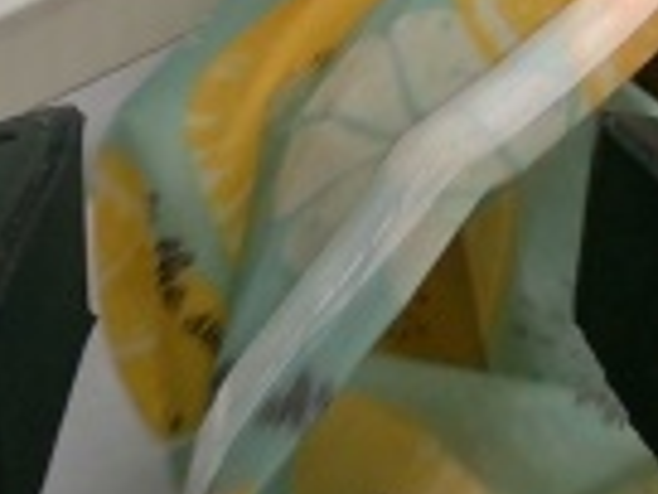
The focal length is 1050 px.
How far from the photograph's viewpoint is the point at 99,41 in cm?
18.8

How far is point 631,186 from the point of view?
0.094 m

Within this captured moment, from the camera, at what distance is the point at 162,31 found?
0.200m

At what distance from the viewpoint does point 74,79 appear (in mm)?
193
